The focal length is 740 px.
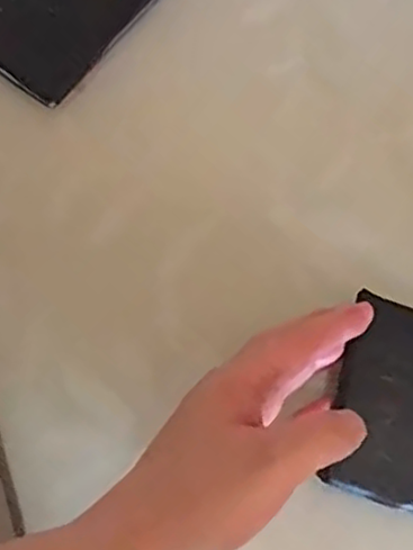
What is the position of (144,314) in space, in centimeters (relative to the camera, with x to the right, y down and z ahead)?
(-3.1, 1.9, 36.1)

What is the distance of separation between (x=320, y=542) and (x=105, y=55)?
27.5 cm

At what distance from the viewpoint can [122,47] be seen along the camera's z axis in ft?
1.342

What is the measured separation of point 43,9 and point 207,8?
9.4 cm

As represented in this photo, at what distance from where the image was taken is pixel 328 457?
0.284m

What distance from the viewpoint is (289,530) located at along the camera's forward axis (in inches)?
13.74

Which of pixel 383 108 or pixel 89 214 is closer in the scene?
pixel 89 214

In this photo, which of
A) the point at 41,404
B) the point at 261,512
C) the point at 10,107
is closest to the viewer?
the point at 261,512

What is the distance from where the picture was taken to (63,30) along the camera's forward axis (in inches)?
15.94

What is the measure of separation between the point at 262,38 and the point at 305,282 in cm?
14.6

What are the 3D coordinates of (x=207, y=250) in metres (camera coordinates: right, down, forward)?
(0.000, -0.013, 0.375)

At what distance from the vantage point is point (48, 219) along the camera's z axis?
14.53 inches

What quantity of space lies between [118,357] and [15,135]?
5.15 inches

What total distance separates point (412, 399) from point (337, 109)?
0.535ft

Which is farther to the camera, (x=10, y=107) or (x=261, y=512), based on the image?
(x=10, y=107)

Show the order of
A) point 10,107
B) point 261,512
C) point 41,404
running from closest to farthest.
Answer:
1. point 261,512
2. point 41,404
3. point 10,107

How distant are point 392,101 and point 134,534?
287 millimetres

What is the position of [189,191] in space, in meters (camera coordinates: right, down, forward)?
(-0.009, -0.044, 0.384)

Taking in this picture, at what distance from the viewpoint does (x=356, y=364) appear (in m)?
0.365

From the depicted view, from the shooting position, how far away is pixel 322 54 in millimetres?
426

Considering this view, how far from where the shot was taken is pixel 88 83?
40.2 cm

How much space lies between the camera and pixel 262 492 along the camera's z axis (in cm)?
25.8

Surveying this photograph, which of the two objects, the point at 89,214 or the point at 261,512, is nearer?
the point at 261,512
